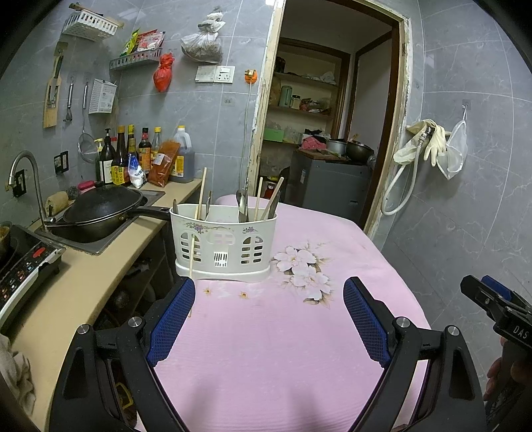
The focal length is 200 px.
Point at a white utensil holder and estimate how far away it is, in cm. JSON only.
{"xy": [231, 251], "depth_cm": 34.1}
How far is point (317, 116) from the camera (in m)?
1.975
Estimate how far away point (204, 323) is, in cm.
27.2
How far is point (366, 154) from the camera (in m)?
1.288
